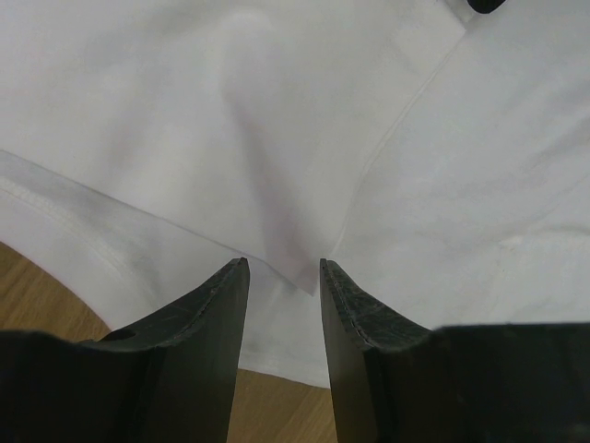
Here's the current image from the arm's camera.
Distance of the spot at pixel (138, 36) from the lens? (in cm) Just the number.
15.5
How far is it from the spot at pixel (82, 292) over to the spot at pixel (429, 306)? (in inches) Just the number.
7.1
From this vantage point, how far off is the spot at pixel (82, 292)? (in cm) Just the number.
17.7
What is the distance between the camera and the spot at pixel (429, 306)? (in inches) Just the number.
7.8
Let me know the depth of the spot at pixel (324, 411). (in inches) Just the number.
8.2
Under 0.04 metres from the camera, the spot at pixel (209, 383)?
no
